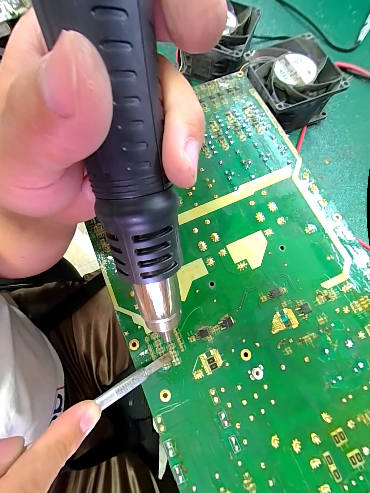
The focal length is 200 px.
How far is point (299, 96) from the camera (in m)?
0.203
